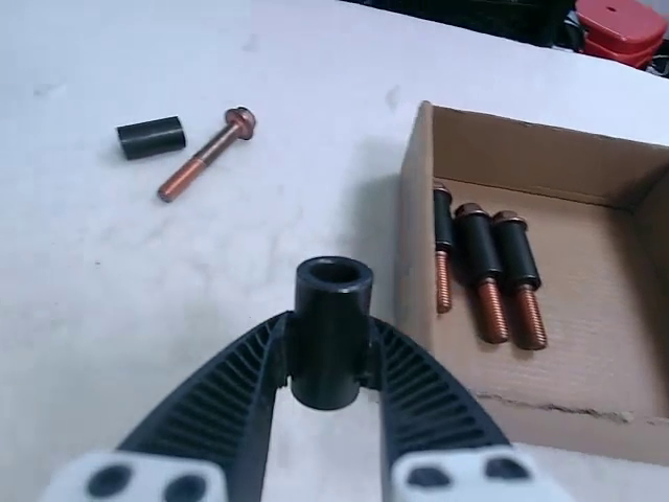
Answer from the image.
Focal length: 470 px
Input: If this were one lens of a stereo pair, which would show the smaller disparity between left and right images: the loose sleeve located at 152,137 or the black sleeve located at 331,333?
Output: The loose sleeve
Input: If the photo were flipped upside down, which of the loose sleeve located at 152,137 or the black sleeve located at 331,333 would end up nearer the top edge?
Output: The black sleeve
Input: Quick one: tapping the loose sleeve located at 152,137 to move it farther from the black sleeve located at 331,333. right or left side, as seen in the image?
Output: Right
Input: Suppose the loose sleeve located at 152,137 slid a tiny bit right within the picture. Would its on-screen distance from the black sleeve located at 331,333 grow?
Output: No
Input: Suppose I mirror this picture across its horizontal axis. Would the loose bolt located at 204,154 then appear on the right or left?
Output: Left
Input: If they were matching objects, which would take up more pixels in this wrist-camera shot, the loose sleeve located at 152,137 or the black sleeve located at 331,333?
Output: The black sleeve
